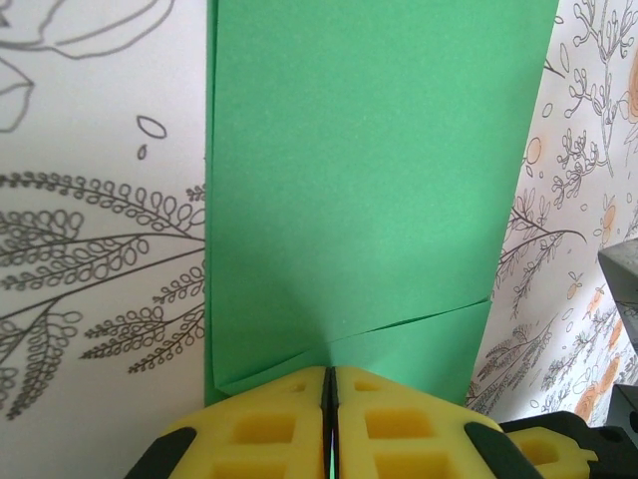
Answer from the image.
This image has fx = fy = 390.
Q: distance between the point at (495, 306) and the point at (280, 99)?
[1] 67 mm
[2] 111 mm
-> [2]
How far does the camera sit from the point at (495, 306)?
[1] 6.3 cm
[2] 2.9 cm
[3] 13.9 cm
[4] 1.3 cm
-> [3]
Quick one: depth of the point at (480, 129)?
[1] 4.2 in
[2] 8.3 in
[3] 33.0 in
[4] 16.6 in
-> [1]
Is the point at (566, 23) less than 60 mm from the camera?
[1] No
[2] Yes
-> [1]
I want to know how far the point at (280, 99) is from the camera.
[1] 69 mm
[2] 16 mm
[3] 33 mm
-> [1]
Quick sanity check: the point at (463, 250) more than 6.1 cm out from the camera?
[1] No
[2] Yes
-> [2]
